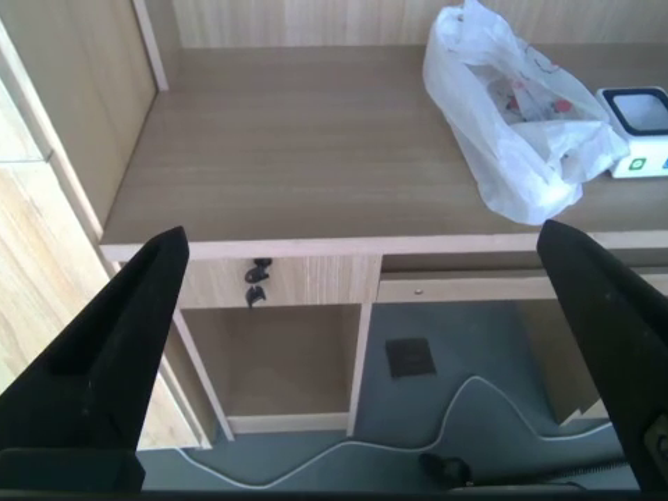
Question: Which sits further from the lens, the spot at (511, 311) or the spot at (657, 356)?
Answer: The spot at (511, 311).

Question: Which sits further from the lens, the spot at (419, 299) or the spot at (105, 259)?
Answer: The spot at (419, 299).

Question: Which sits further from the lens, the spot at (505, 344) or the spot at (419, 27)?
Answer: The spot at (505, 344).

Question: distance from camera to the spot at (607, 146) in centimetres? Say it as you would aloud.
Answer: Forty-one centimetres.

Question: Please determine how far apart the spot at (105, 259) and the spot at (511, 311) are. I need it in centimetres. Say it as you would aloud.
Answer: Ninety-two centimetres.

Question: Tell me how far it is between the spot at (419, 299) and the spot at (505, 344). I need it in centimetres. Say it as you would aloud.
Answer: Fifty-eight centimetres.

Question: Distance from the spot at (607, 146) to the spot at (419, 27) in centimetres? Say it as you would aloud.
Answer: Forty centimetres.

